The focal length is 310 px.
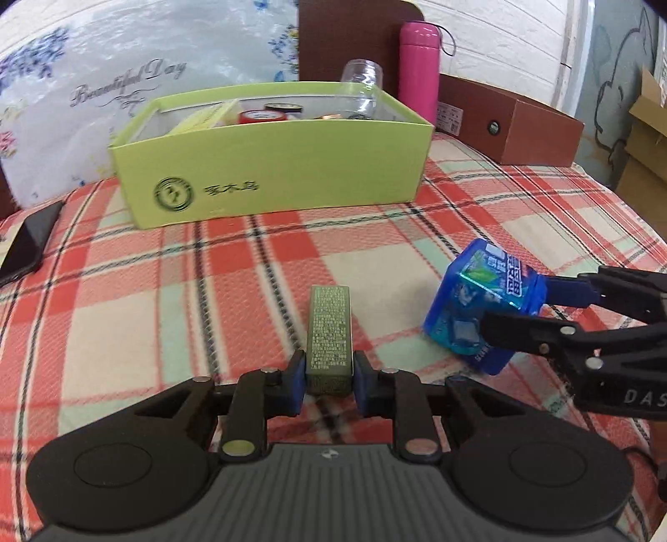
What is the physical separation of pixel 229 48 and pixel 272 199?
9.90 inches

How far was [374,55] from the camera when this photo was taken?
0.379m

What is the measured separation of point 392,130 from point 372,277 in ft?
0.416

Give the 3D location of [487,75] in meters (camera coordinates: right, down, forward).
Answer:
(0.330, -0.429, 0.475)

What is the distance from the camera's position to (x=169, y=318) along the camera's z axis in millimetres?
183

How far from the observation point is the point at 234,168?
231 millimetres

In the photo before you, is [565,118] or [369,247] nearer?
[369,247]

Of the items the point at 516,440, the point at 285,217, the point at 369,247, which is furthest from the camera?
the point at 285,217

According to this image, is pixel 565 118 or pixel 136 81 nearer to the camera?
pixel 136 81

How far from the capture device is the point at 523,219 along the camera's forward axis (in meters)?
0.304

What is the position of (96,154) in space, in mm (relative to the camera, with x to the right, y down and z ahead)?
(-334, -183, 324)

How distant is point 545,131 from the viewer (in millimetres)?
378

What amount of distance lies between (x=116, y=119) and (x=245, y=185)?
269 mm

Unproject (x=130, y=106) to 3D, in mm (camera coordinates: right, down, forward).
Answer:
(-268, -237, 305)

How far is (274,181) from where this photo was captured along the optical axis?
0.823 ft

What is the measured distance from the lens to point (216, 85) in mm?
336

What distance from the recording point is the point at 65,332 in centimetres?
16.5

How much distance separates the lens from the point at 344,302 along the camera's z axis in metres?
0.172

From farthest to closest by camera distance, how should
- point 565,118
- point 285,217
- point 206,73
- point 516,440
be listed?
point 565,118 → point 206,73 → point 285,217 → point 516,440

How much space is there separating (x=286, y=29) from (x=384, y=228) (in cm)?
31.7

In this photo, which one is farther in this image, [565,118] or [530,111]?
[565,118]

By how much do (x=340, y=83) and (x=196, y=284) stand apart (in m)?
0.295

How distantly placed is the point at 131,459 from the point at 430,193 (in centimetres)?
33.8
